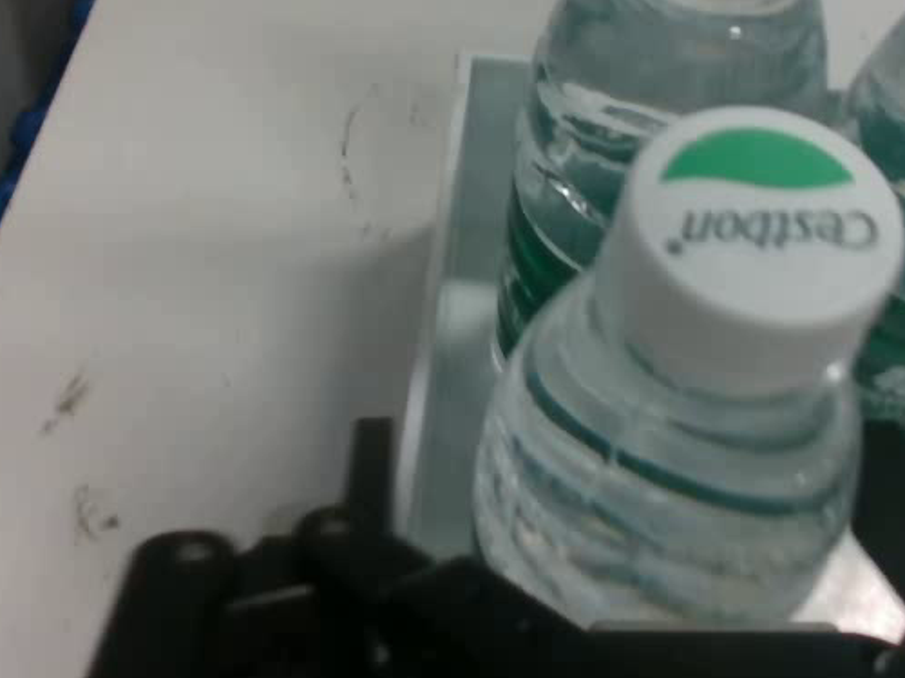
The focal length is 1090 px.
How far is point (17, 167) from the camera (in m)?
0.622
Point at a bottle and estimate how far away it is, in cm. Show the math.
Pixel: (692, 11)
Opposite edges: (533, 72), (820, 106)
Apparent span = √((820 - 533)² + (106 - 72)²) = 289 px
Actual span ≈ 5.5 cm
Depth = focal length × actual span / apparent span = 1090 × 5.5 / 289 = 20.7 cm
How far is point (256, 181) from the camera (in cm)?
36.8
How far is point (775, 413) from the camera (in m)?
0.140
